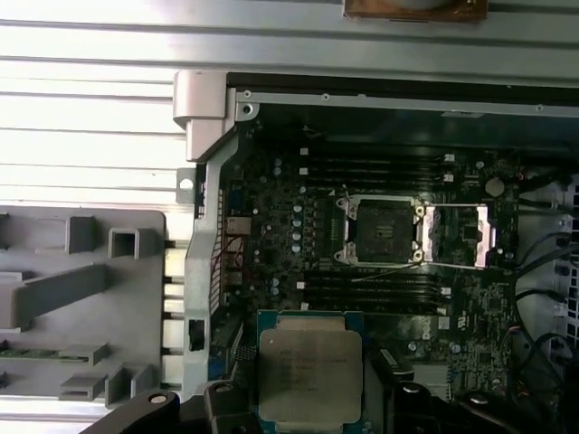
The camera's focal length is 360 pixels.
Could you estimate how far the point at x=474, y=332 is from the camera?
Roughly 379 mm
Say whether the point at x=208, y=261 is located less than 500 mm from the camera that shot this. Yes or no?
Yes
Which is further off, the cpu at x=311, y=369 or the point at x=481, y=189?
The point at x=481, y=189
